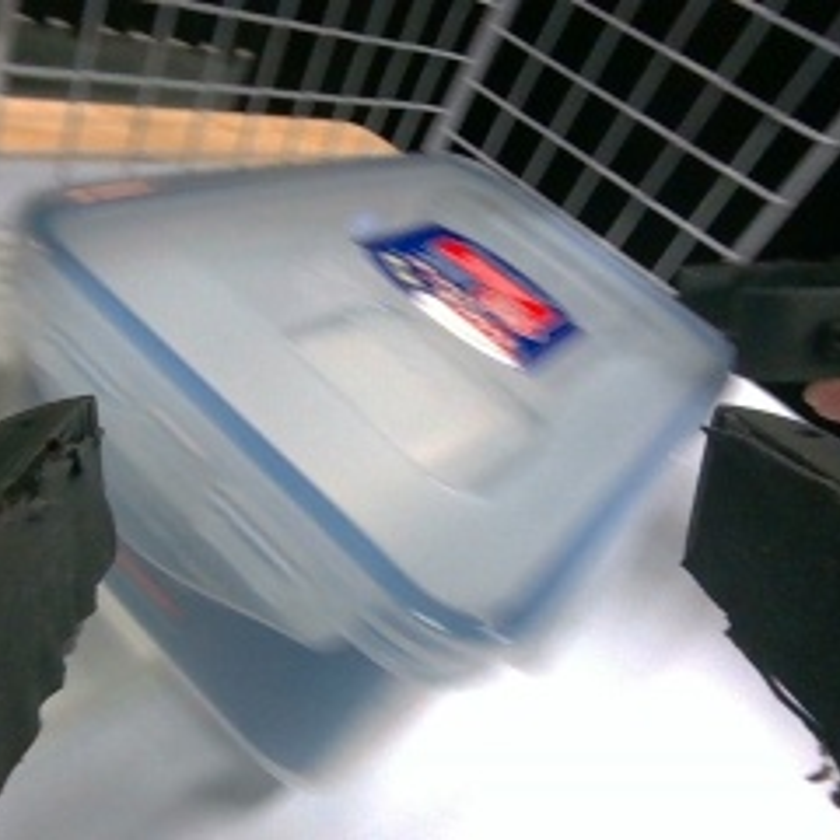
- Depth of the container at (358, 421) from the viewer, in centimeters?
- Approximately 13.7 cm
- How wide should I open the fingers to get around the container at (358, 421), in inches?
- Approximately 4.9 in
